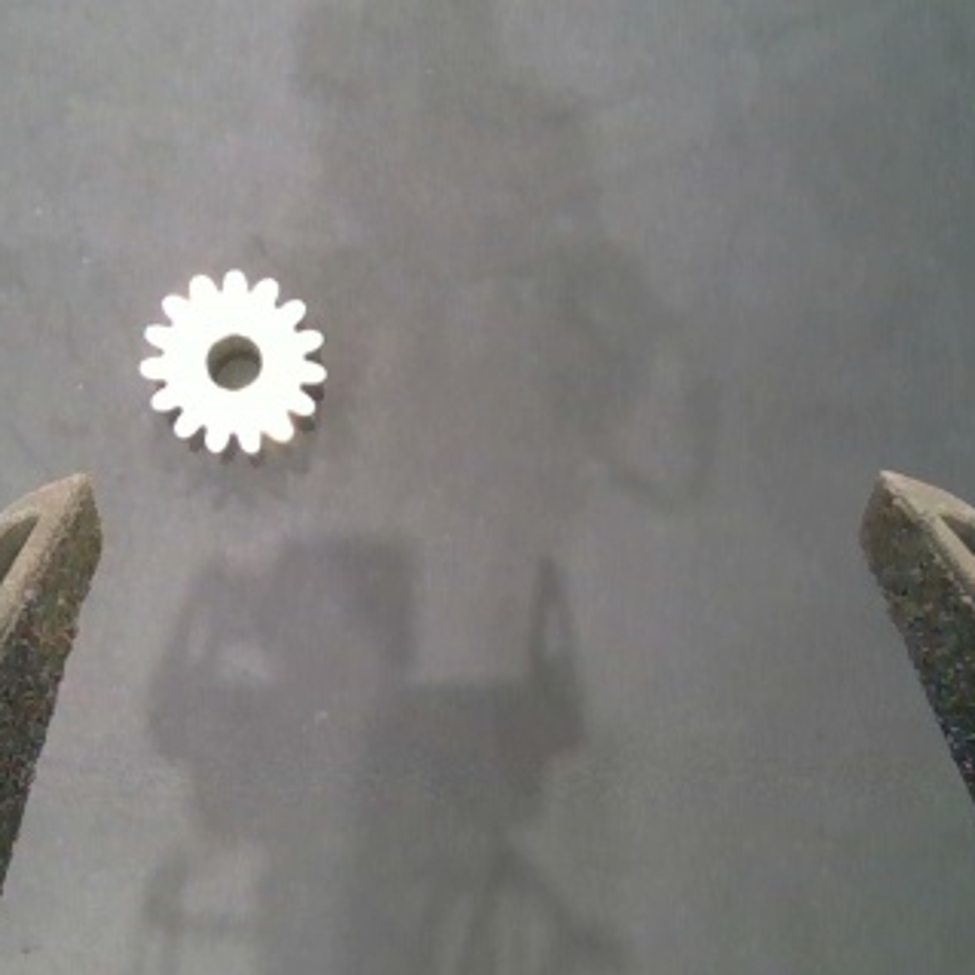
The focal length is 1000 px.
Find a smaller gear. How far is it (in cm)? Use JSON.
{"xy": [230, 368], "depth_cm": 29.0}
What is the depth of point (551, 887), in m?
0.318
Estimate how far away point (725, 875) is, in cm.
32.3
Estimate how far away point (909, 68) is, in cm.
32.2
